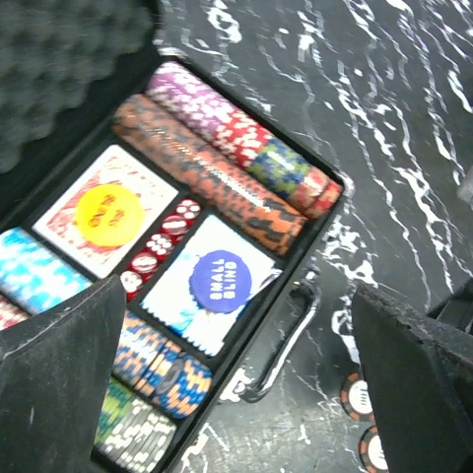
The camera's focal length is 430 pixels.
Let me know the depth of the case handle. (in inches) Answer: The case handle is at a depth of 13.0 inches.
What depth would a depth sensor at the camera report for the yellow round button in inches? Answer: From where the picture was taken, the yellow round button is about 12.5 inches away.
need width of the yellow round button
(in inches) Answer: In reality, the yellow round button is 1.9 inches wide.
